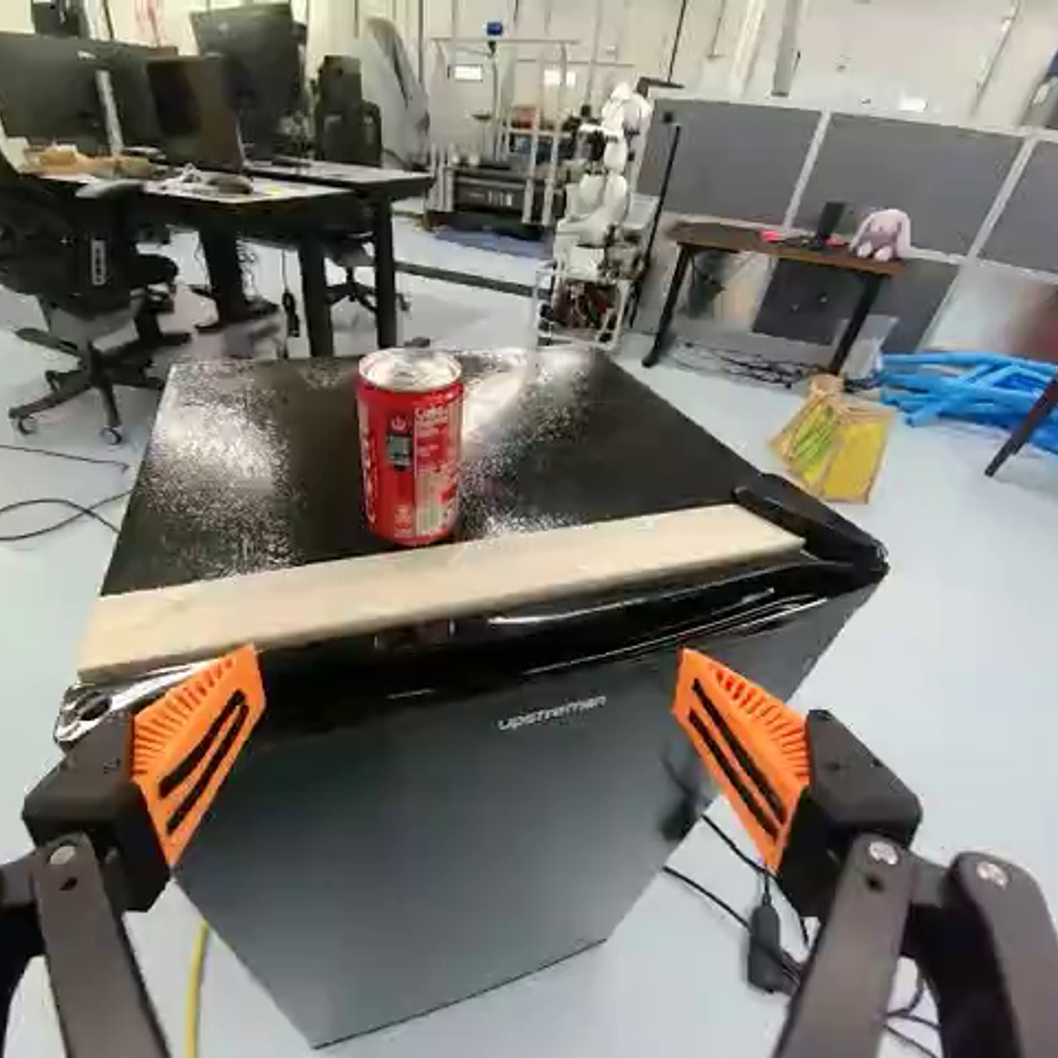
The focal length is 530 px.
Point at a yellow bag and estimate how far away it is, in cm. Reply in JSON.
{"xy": [838, 439], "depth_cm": 186.8}
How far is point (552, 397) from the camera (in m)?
0.519
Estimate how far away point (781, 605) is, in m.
0.347
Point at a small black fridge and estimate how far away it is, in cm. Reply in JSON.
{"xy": [450, 849], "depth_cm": 40.6}
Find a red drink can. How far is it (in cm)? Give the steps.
Location: (408, 452)
Opposite edges: (409, 349), (409, 545)
Size in pixels = 545 - 349 = 196 px
Physical size ≈ 11.6 cm
Depth = focal length * physical size / size in pixels = 530 * 11.6 / 196 = 31.4 cm
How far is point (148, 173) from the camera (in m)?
1.819
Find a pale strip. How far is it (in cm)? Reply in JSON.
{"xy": [450, 591], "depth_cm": 30.1}
